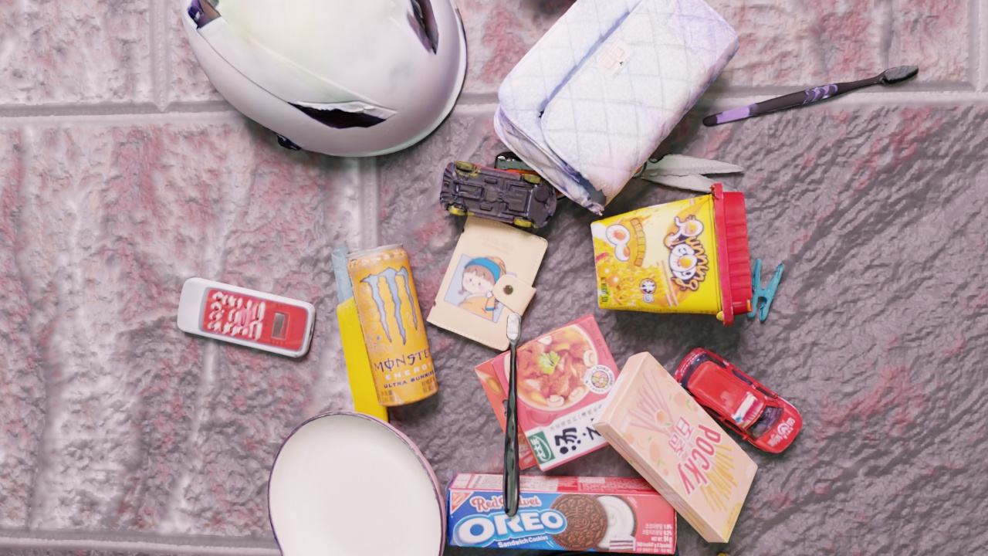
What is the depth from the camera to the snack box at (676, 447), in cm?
62.0
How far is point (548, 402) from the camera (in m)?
0.636
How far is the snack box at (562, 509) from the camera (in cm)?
65.7
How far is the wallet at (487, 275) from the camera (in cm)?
67.1
